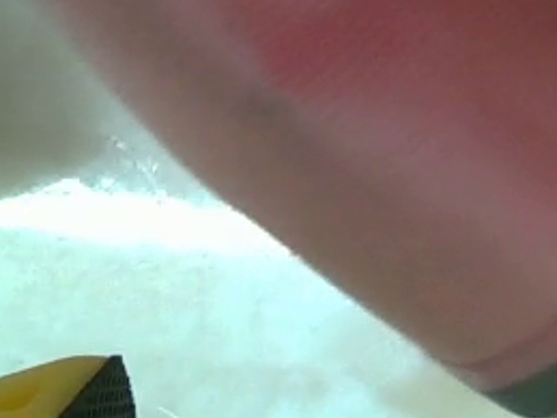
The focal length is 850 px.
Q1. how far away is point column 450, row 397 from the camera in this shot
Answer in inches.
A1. 6.5 in

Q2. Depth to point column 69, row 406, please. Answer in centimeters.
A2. 8.4 cm

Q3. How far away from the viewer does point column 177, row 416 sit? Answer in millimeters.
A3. 151 mm

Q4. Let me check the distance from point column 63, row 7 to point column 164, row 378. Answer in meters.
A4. 0.064 m

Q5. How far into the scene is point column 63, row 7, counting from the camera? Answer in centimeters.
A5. 11.1 cm

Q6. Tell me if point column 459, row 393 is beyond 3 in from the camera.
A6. yep

